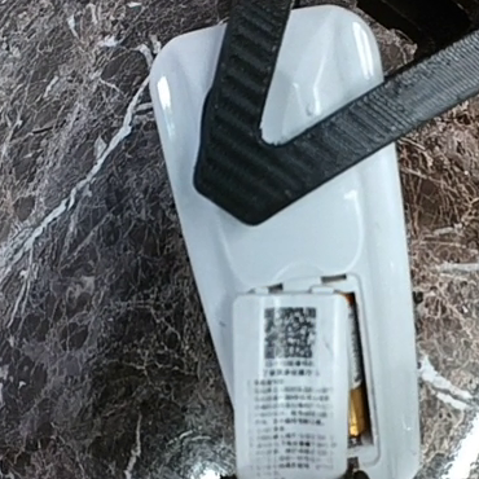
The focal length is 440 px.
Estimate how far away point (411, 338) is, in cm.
10.0
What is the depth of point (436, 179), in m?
0.197
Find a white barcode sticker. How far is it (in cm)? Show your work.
Position in the image: (289, 335)
Edges: (234, 415), (347, 414)
Size in pixels = sqrt((347 - 234)^2 + (415 - 414)^2) = 113 px
Real size: about 2.4 cm
Distance from the camera = focal length * real size / size in pixels = 440 * 2.4 / 113 = 9.3 cm
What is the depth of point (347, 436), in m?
0.088
